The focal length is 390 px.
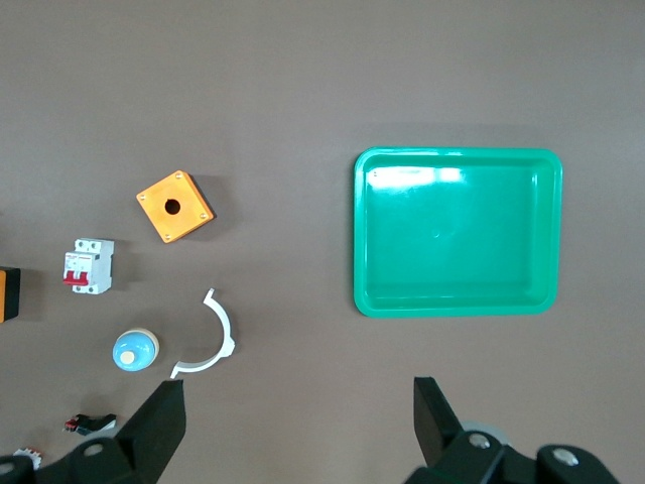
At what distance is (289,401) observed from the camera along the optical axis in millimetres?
641

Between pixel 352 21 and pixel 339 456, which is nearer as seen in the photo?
pixel 352 21

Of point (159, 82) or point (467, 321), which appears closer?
point (159, 82)

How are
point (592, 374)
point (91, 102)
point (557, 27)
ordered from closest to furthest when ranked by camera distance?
point (91, 102), point (557, 27), point (592, 374)

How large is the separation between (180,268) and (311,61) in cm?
38.1

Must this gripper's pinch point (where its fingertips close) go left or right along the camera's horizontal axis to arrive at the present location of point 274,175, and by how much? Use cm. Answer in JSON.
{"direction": "left", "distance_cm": 6.7}

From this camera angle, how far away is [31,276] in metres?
0.60

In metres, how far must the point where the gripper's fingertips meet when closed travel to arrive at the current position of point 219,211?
0.48

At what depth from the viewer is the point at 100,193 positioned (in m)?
0.59

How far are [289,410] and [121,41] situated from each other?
63.1 cm

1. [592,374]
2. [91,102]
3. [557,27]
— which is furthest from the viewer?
[592,374]

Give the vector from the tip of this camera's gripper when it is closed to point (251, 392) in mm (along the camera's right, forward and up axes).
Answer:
(-109, 472, -184)

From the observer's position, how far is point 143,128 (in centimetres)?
58.8

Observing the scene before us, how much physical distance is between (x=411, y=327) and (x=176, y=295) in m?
0.38

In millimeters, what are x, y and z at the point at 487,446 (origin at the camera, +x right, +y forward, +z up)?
(42, 101, -53)

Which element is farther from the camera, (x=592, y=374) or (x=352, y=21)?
(x=592, y=374)

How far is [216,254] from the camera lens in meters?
0.61

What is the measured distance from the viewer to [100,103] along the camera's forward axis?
1.906ft

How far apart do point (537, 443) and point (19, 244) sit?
3.003 ft

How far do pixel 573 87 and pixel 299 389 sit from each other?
0.67 m

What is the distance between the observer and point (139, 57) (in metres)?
0.58

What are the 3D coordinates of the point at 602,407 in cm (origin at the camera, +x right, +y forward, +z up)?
(49.0, 68.2, -29.0)

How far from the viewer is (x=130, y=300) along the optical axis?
2.000 feet

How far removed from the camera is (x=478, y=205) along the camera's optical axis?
635mm

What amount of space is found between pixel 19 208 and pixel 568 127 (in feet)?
2.87

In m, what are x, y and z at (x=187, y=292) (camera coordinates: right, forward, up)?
(-0.216, 0.615, -0.078)

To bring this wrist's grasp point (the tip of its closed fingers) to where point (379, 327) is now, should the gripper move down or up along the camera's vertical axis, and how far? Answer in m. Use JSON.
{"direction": "down", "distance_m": 0.078}
